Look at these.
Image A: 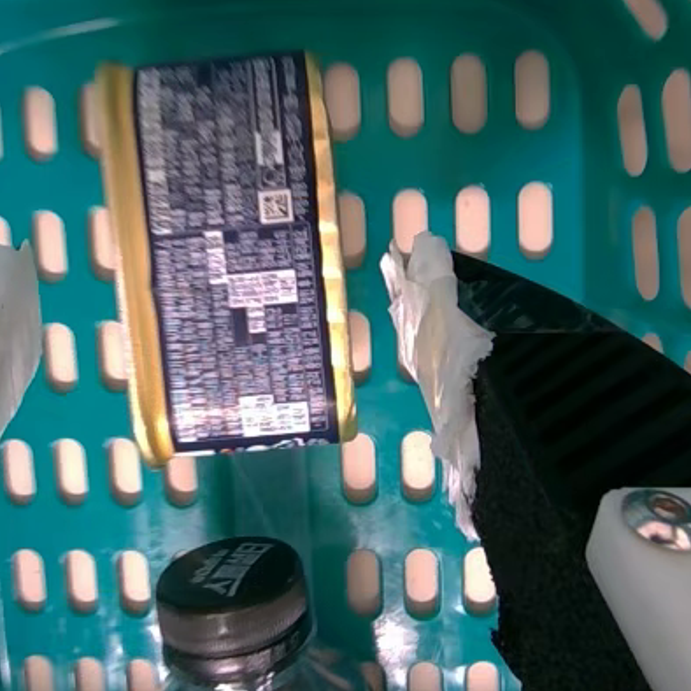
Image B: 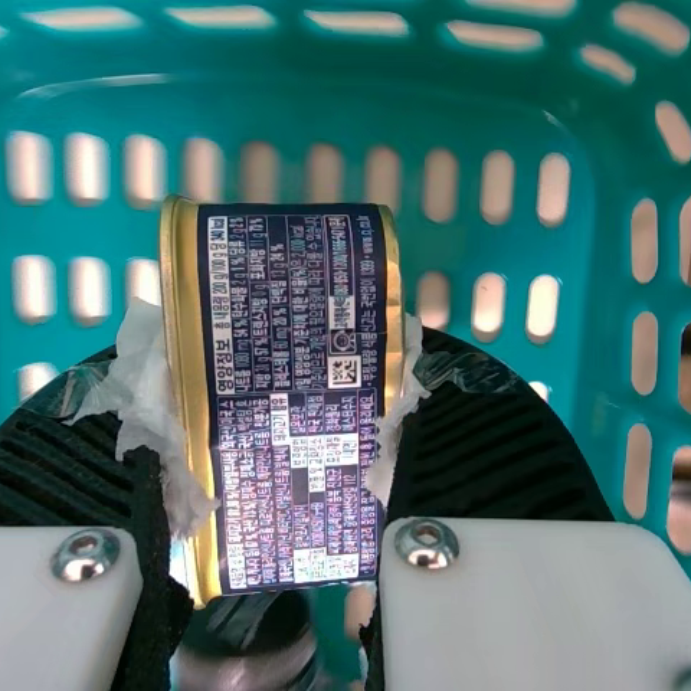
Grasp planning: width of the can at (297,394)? 0.044 meters
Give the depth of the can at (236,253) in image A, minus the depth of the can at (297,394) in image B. 0.041 meters
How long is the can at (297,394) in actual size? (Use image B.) 0.080 meters
